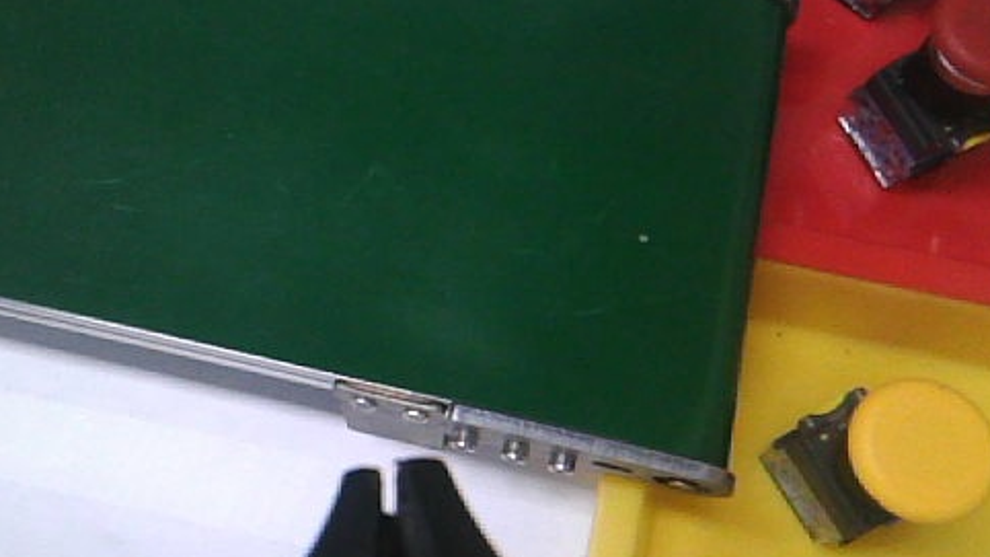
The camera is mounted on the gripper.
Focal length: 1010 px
If this photo were rotated 180 degrees, which side would the red tray at [956, 231] be on, left or right? Format: JSON
Answer:
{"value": "left"}
To push the yellow button at [923, 455] off the farther of the photo's left and right edges, which side of it do I poke, right or left? Format: JSON
Answer:
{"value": "right"}
